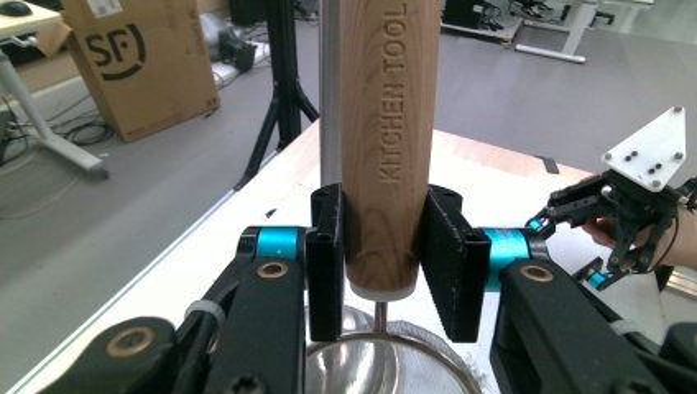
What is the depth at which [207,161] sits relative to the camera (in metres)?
1.61

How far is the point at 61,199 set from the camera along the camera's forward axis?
4.591 ft

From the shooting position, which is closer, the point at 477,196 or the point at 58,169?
the point at 477,196

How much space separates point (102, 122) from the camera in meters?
1.82

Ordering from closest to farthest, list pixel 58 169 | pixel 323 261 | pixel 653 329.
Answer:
pixel 323 261 → pixel 653 329 → pixel 58 169

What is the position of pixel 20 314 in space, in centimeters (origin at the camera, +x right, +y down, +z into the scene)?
(-95.7, 34.2, 103.4)

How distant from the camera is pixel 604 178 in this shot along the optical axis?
1.207ft

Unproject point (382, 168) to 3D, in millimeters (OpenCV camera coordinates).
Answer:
(8, -7, 86)

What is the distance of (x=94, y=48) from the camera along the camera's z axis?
1.42m

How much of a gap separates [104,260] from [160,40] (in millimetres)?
1005

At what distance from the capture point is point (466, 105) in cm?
215.3

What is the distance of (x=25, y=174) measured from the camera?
1.50 meters

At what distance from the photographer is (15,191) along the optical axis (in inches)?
55.92

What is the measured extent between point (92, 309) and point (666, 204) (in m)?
1.32

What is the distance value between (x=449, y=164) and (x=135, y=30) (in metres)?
1.54

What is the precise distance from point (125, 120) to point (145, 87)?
17.9 centimetres

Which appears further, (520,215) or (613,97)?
(613,97)
